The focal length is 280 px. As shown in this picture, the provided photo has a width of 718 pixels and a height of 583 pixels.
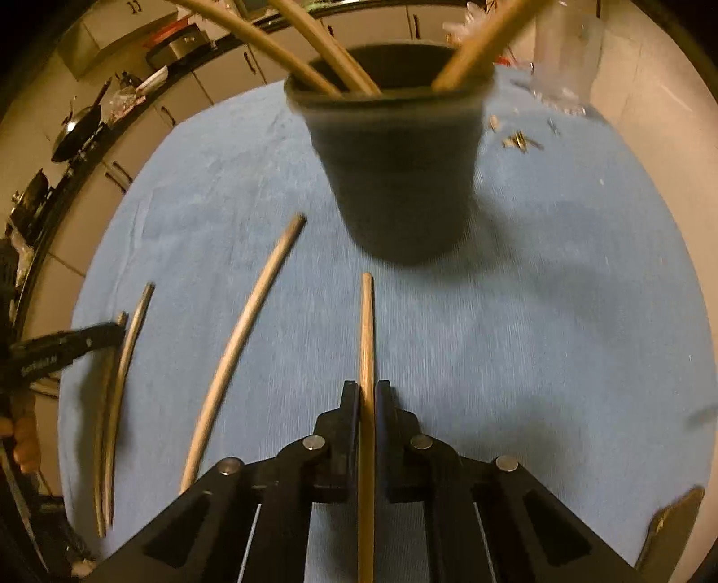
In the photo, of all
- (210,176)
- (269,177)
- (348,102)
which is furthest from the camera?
(210,176)

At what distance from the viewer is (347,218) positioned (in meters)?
0.14

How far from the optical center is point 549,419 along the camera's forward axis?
0.11 meters

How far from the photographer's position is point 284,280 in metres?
0.16

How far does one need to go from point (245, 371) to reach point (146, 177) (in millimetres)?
379

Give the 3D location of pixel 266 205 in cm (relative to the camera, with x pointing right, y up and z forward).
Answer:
(-7.3, 8.4, 18.5)

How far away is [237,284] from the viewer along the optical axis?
0.16 metres

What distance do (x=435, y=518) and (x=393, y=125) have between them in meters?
0.10

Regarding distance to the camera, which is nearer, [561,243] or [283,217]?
[561,243]

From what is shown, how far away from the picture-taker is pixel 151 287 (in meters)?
0.18

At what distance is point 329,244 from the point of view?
16.1 cm

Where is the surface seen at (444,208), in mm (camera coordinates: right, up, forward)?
(36, 49, 114)

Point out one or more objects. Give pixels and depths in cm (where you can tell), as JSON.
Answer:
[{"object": "thin wooden stick", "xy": [367, 323], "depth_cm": 13.8}, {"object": "clear glass jug", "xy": [566, 58]}, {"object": "dark utensil holder", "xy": [400, 180], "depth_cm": 9.6}]

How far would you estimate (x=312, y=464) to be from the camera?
63mm

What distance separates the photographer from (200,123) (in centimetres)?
30.3

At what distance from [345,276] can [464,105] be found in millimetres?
107

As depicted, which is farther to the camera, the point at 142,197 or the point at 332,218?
the point at 142,197

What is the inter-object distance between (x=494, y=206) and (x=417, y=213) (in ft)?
0.24
